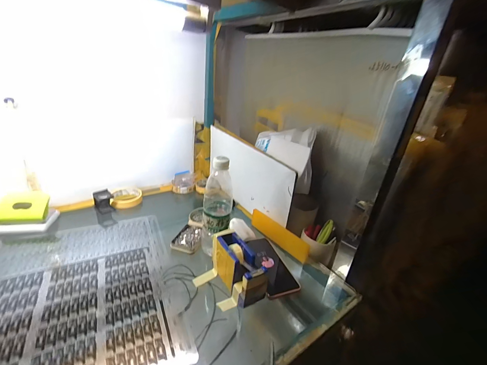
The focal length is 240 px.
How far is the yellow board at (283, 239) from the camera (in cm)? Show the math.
Edge pixels: (251, 214), (308, 256)
Actual span ≈ 17.8 cm
Span in pixels = sqrt((308 - 251)^2 + (256 - 214)^2) = 71 px
Distance from the camera = focal length * actual span / span in pixels = 240 * 17.8 / 71 = 60.2 cm
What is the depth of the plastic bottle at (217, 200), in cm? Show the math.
Edge pixels: (221, 155), (210, 256)
Actual span ≈ 21.9 cm
Span in pixels = sqrt((221 - 210)^2 + (256 - 155)^2) = 102 px
Distance from the camera = focal length * actual span / span in pixels = 240 * 21.9 / 102 = 51.5 cm
